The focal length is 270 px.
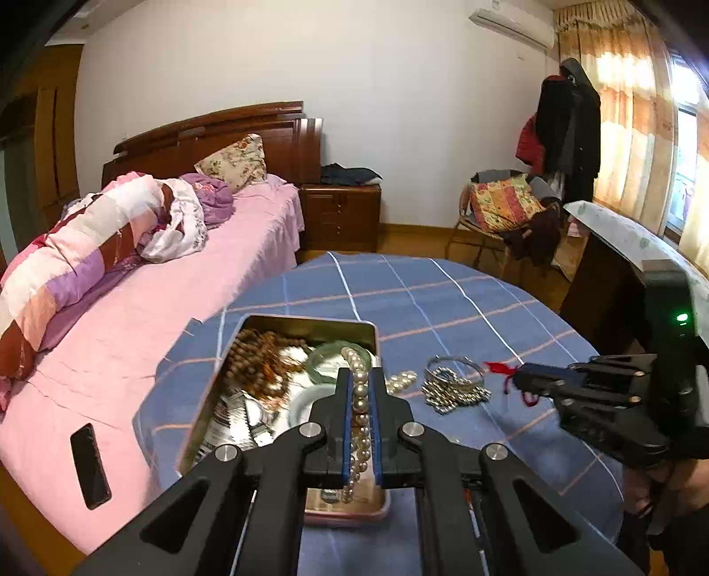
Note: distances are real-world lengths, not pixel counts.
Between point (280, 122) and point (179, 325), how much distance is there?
1.62 metres

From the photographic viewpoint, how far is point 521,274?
1555 mm

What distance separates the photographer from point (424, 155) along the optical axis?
186.1cm

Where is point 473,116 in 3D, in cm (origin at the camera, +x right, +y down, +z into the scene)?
(93.4, -152.1, 165.5)

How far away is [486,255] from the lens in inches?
72.99

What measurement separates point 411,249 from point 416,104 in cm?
115.8

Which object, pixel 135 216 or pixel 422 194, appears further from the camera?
pixel 422 194

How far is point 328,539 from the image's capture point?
0.15m

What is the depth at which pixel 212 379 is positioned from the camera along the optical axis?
20.5cm

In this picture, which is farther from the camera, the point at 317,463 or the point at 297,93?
the point at 297,93

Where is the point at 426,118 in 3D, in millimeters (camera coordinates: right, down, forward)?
(533, -1431, 1680)

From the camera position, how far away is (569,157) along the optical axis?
117.2 centimetres

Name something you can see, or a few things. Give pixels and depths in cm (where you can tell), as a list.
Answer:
- blue tablecloth (443, 305): 39.5 cm
- open tin (208, 412): 19.5 cm
- pearl necklace (361, 417)

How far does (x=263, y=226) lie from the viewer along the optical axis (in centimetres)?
106.5

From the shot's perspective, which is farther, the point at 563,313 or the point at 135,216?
the point at 563,313

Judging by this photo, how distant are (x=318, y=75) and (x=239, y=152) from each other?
827 millimetres

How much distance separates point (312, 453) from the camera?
0.233 ft

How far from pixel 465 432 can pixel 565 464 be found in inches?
4.92
